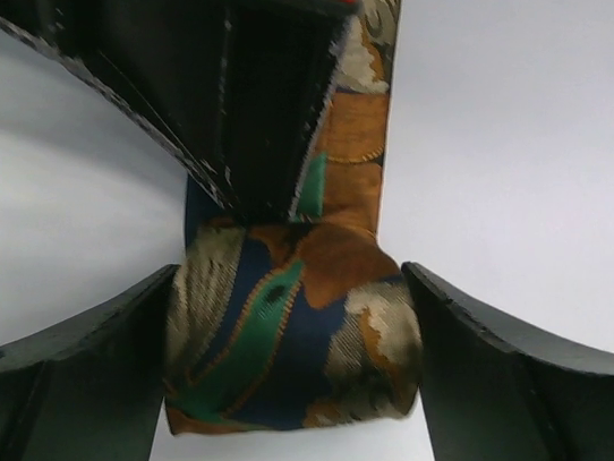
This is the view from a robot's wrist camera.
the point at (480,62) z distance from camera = 17.2 cm
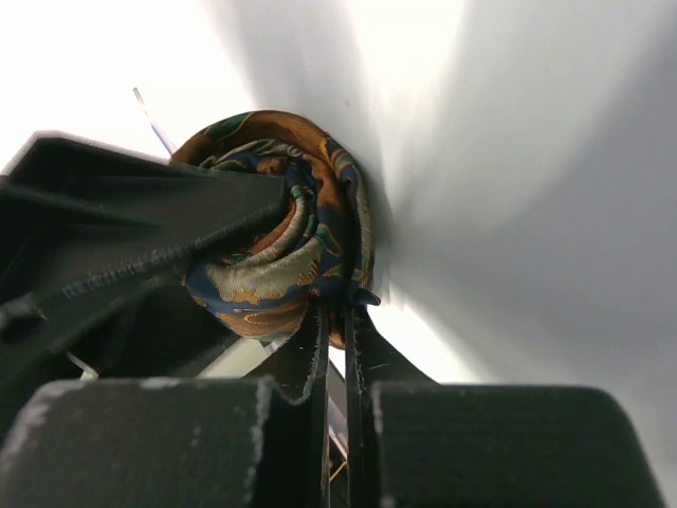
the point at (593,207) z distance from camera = 6.2 cm
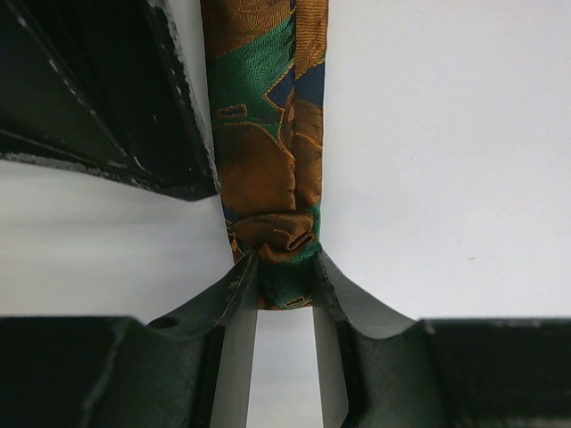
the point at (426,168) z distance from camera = 14.5 cm
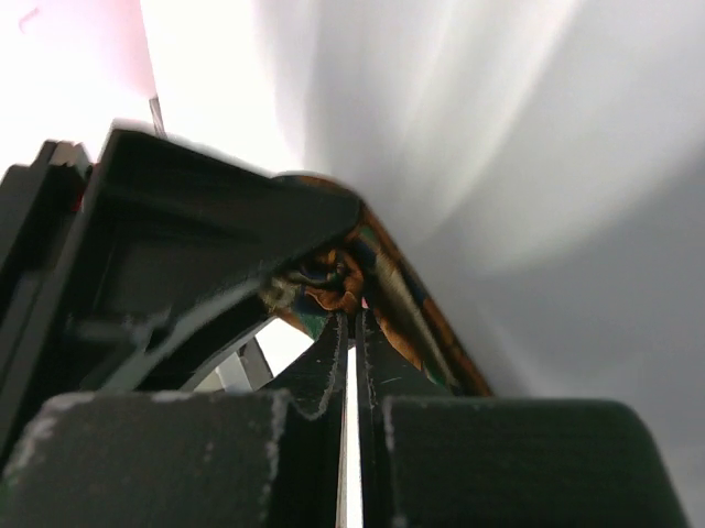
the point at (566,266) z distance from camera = 9.7 cm
